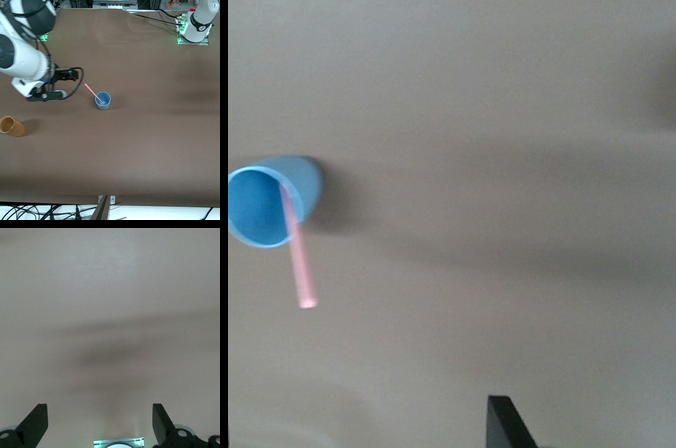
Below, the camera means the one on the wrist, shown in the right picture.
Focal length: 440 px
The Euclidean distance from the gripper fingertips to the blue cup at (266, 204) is thirty-six centimetres.
